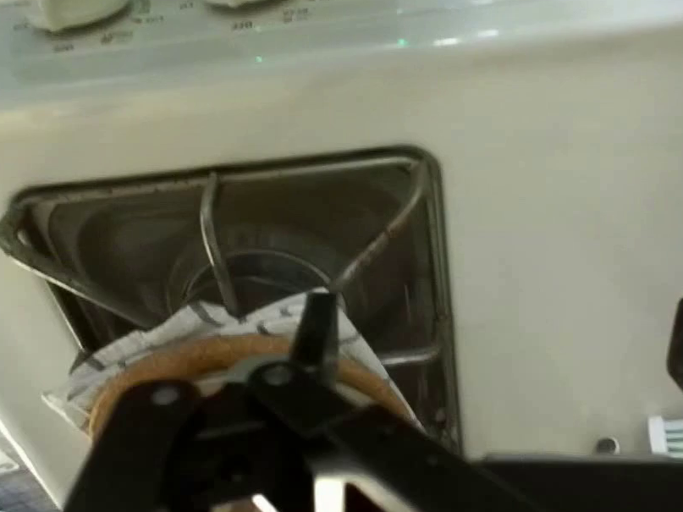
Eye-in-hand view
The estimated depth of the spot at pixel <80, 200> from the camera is 327 mm.
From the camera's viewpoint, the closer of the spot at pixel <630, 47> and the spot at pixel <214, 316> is the spot at pixel <630, 47>.
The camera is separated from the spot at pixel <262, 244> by 336 mm.
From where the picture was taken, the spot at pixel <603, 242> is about 323 mm away.
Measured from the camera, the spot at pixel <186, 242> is 338 mm away.
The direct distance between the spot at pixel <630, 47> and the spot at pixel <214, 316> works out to 235 mm.
